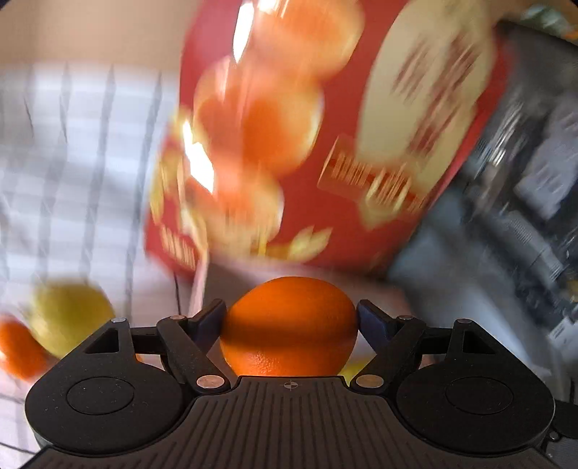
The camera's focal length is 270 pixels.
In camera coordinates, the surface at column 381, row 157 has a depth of eighteen centimetres.
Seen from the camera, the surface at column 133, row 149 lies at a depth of twenty-two centimetres.
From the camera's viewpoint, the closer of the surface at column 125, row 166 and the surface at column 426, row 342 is the surface at column 426, row 342.
